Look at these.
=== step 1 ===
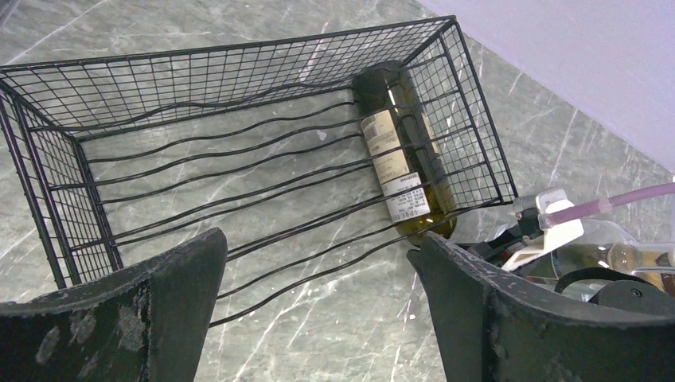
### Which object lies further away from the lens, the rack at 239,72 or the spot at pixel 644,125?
The spot at pixel 644,125.

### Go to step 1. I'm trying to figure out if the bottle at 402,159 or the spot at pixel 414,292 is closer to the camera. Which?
The bottle at 402,159.

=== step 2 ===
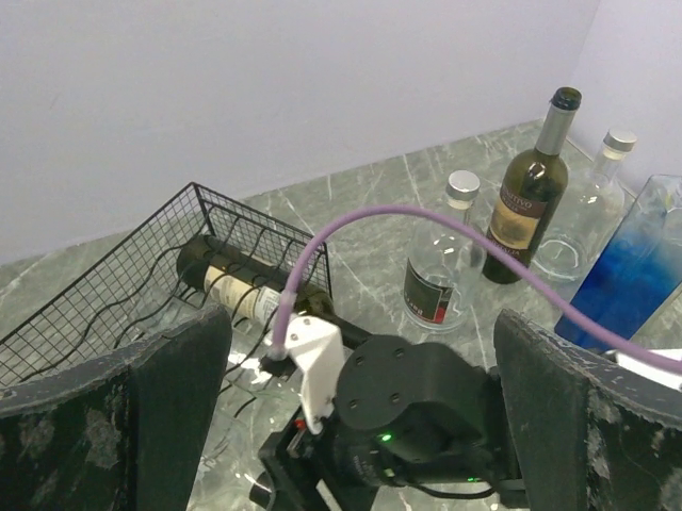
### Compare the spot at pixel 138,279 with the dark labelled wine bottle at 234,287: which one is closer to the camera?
The dark labelled wine bottle at 234,287.

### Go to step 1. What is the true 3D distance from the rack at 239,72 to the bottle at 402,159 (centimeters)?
21.4 cm.

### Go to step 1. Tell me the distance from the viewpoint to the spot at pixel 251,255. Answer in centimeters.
37.7 cm.

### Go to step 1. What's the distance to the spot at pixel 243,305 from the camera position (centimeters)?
36.6 cm.

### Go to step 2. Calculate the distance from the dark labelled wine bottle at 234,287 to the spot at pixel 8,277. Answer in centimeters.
35.8 cm.

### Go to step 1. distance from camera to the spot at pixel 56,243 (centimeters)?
30.9 cm.

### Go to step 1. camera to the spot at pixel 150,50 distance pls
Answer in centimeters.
36.5 cm.

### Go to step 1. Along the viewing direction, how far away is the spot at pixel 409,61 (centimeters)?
41.8 cm.

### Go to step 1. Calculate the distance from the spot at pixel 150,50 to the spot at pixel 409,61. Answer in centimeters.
29.4 cm.

